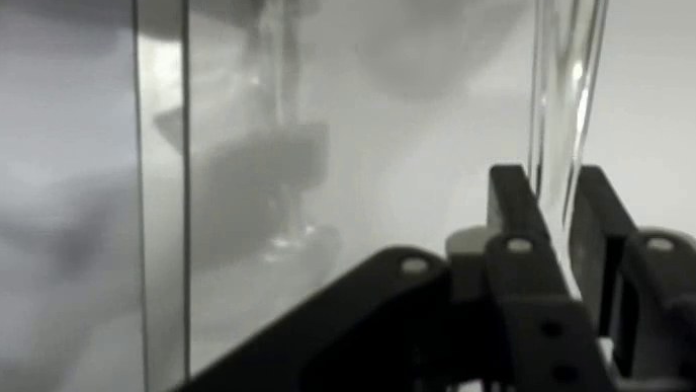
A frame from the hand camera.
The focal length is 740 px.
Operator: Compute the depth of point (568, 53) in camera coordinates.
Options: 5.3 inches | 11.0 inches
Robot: 11.0 inches
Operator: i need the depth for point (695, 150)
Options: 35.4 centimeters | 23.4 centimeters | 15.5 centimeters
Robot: 35.4 centimeters
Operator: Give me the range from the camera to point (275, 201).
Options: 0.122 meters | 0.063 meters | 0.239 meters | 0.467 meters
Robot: 0.239 meters
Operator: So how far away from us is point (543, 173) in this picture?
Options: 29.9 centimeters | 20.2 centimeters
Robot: 29.9 centimeters
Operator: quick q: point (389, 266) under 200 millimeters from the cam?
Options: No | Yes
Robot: Yes
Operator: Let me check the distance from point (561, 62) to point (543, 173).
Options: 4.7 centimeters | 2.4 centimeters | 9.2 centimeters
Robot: 4.7 centimeters
